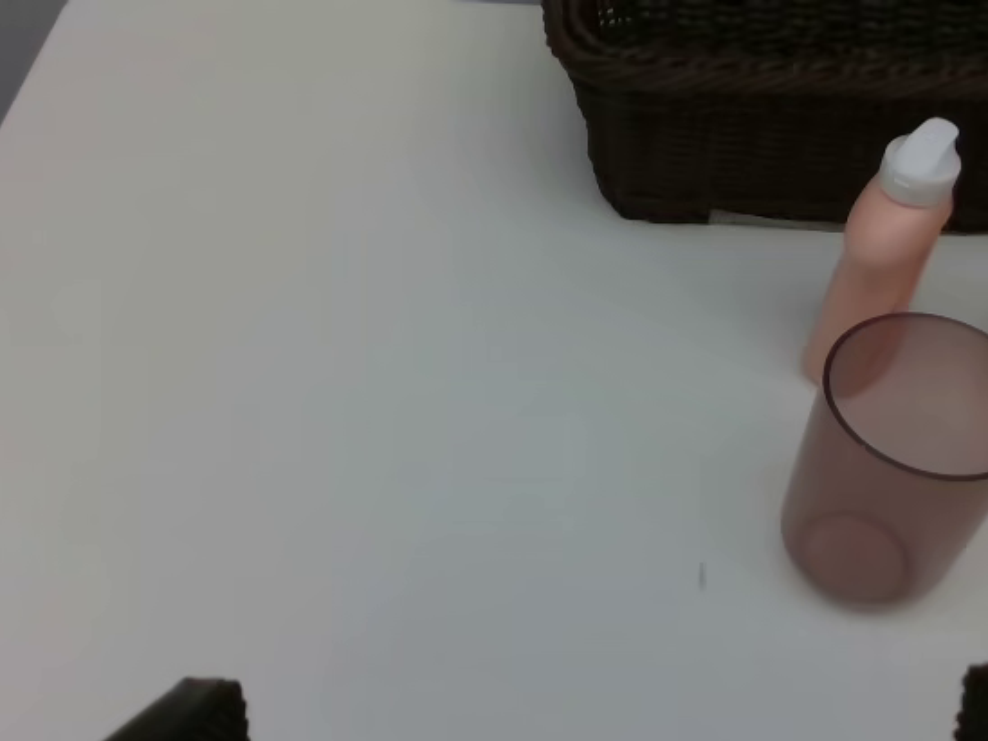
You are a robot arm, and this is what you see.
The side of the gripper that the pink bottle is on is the right.
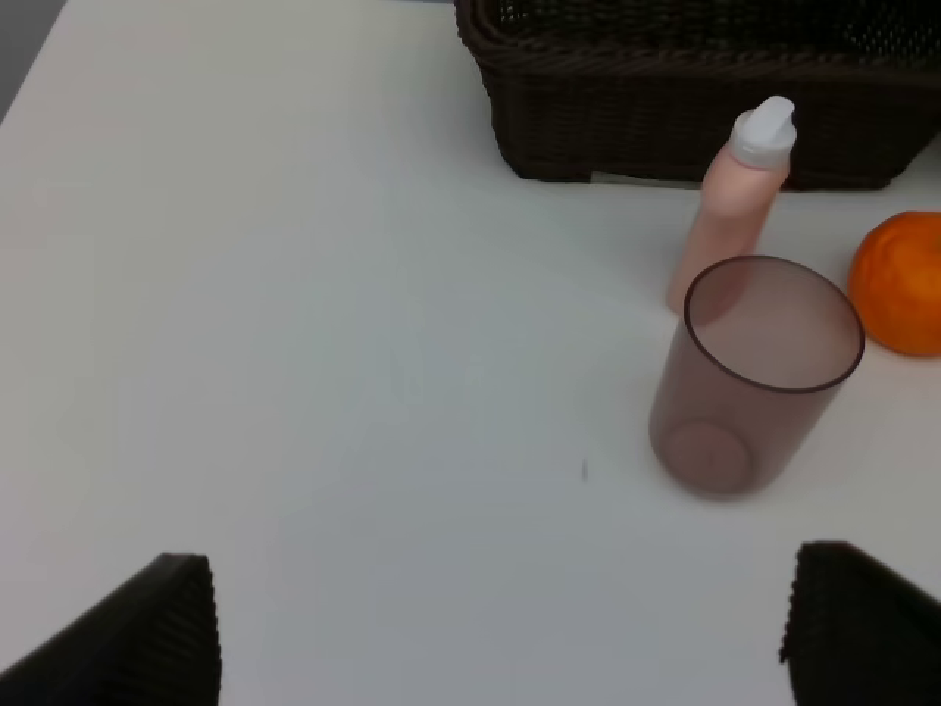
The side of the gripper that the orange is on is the right.
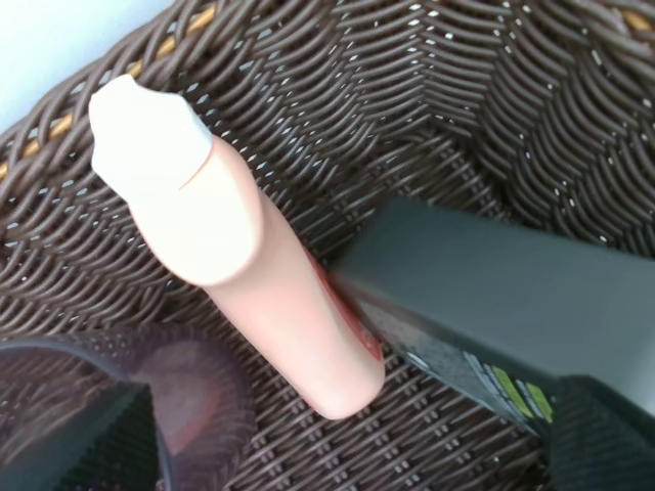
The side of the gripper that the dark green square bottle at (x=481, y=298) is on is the right.
